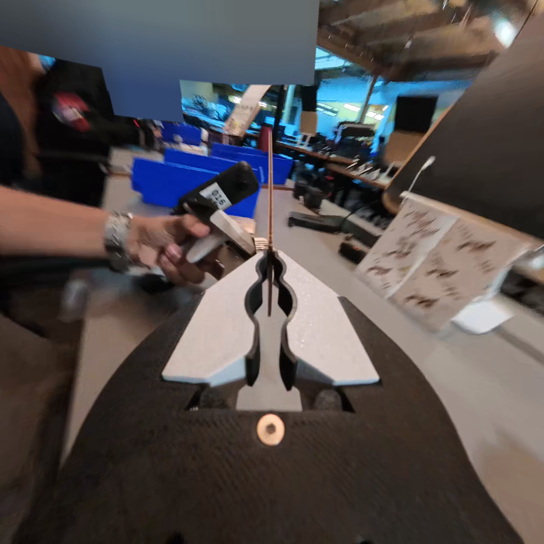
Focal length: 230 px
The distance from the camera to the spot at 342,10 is 4.85 meters.
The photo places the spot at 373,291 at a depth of 0.42 meters.
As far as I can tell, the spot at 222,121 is 4.74 meters from the camera.
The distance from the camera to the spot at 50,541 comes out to 0.04 meters.
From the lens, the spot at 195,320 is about 0.08 meters away.
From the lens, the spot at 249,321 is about 0.08 meters away.
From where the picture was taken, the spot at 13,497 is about 0.13 meters away.
